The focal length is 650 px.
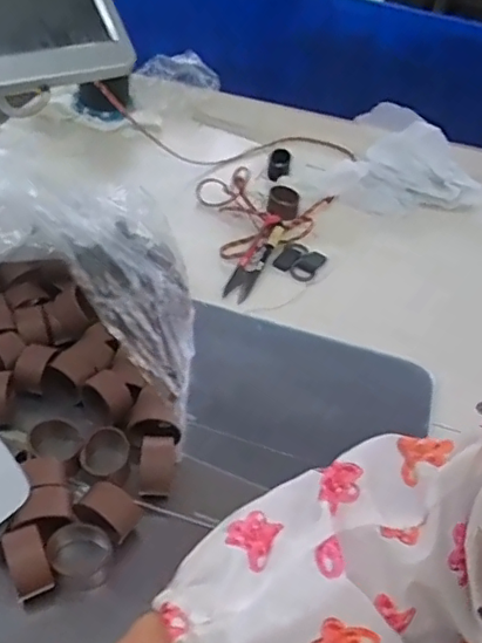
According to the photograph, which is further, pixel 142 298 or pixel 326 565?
pixel 142 298

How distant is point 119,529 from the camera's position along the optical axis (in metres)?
0.363

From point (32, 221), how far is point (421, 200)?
1.292 feet

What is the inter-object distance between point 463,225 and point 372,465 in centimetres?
38.9

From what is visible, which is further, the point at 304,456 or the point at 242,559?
the point at 304,456

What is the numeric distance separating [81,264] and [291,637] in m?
0.258

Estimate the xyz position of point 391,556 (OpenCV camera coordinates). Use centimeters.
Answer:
(7.0, 11.0, 30.5)

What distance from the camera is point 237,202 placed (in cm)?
62.1

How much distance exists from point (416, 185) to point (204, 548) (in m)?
0.455

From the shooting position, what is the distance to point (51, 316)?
46.8 centimetres

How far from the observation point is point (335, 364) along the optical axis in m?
0.486

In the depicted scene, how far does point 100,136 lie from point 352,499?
0.525 meters

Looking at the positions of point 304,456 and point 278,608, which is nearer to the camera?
point 278,608

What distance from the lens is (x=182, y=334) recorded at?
458 millimetres

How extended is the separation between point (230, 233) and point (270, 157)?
11.5 cm

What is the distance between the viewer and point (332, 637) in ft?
0.929

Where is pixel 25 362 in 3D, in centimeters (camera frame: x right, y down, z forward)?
(-14.2, 2.7, 43.3)

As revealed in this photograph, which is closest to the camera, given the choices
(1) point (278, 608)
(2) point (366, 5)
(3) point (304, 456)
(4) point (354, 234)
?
(1) point (278, 608)

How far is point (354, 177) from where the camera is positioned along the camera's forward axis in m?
0.634

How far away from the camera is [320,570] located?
0.290 metres

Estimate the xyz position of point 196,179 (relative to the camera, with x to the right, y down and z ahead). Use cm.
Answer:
(-4.4, -14.0, 64.2)

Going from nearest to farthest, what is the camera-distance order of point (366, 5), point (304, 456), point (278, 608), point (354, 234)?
point (278, 608)
point (304, 456)
point (354, 234)
point (366, 5)

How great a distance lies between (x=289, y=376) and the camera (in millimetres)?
480
